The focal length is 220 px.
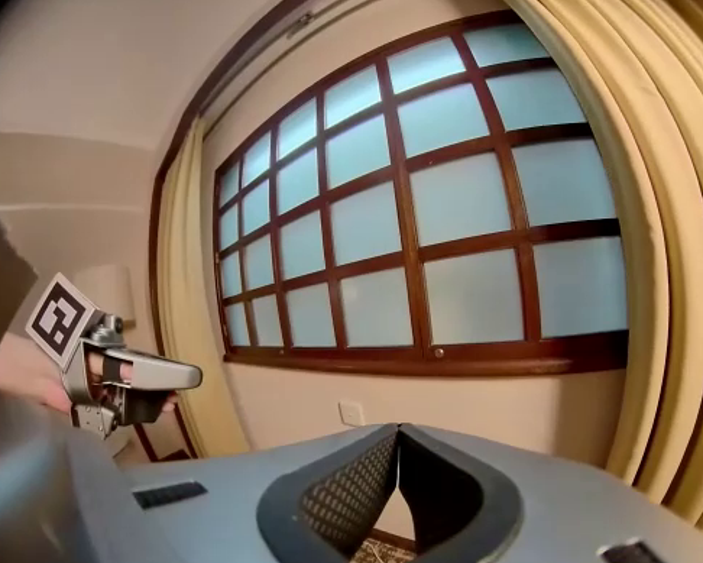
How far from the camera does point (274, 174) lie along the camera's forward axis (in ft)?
3.075

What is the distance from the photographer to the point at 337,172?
733 millimetres

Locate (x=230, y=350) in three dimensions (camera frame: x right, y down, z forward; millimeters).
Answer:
(-714, 382, 1196)

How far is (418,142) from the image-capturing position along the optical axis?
0.565 m

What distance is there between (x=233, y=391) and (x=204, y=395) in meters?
0.186

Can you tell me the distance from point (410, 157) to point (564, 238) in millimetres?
462

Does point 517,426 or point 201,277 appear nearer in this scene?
point 517,426

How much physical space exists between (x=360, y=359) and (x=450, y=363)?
28.2cm

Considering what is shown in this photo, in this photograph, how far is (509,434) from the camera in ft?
1.256

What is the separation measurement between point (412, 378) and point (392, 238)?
400mm

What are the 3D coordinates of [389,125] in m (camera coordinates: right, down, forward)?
(0.100, -0.495, 0.617)

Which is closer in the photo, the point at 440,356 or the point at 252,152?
the point at 440,356

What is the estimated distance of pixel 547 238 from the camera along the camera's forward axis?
375 mm

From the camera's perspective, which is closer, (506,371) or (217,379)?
(506,371)

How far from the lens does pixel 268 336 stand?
0.963 m

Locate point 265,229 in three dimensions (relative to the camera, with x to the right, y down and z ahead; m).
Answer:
(-0.379, -0.230, 0.961)

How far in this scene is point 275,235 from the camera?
0.912 meters

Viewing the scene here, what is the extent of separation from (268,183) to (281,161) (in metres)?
0.112

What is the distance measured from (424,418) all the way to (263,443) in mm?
1043

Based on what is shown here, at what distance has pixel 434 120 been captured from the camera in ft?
1.762

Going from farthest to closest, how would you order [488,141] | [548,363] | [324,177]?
[324,177]
[488,141]
[548,363]

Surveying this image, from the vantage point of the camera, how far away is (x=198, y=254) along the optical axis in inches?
45.27

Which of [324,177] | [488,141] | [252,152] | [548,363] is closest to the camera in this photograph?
[548,363]
